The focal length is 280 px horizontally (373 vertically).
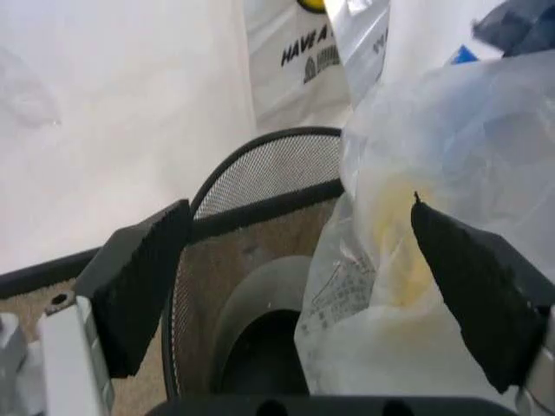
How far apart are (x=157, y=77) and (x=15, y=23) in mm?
144

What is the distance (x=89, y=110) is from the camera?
0.380 m

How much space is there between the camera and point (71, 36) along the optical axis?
321mm

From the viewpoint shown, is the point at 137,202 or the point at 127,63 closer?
the point at 127,63

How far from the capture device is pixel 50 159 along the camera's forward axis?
40.1cm

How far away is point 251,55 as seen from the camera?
375 millimetres

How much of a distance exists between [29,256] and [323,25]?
1.911 ft

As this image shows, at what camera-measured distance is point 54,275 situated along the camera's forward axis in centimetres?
53.2

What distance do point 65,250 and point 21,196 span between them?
12.9 centimetres

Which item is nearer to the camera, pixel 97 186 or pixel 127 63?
pixel 127 63

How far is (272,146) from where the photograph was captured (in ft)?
0.959

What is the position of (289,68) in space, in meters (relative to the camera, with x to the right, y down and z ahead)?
(0.020, -0.160, 0.422)

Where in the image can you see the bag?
(434,156)

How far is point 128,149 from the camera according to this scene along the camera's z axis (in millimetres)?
439

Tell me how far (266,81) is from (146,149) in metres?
0.210

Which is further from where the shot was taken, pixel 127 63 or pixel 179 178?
pixel 179 178

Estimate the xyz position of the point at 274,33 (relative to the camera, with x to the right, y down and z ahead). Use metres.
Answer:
(-0.002, -0.178, 0.374)

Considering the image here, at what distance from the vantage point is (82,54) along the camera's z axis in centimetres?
33.5
